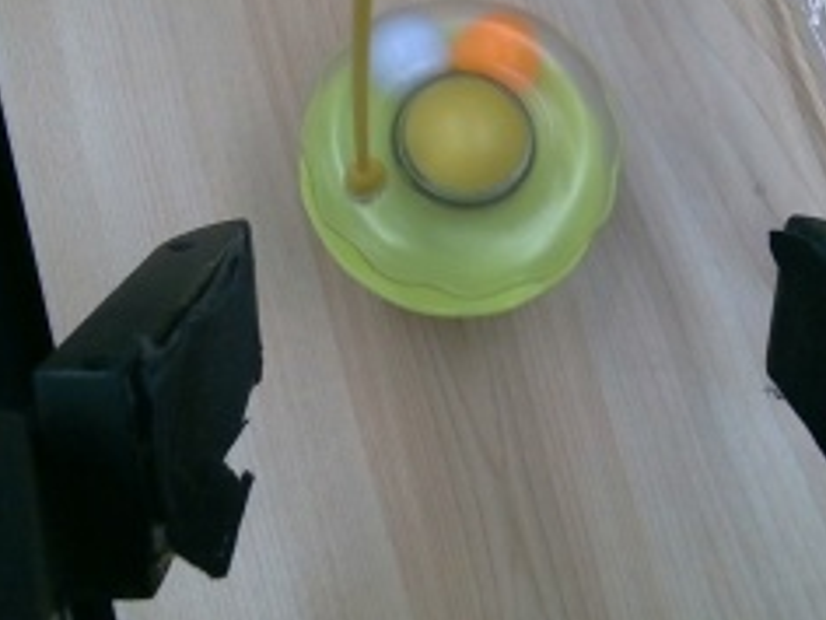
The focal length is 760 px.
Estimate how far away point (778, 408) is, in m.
0.248
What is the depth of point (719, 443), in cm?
24.4
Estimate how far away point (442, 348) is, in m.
0.242
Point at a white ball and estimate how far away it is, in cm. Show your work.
Pixel: (407, 43)
Edges: (372, 52), (449, 52)
Size in pixels = 449 - 372 = 77 px
Physical size ≈ 2.0 cm
Depth = focal length · physical size / size in pixels = 760 · 2.0 / 77 = 19.7 cm
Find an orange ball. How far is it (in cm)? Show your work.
Pixel: (495, 47)
Edges: (461, 31), (540, 61)
Size in pixels = √((540 - 461)² + (61 - 31)²) = 85 px
Physical size ≈ 2.2 cm
Depth = focal length · physical size / size in pixels = 760 · 2.2 / 85 = 19.7 cm
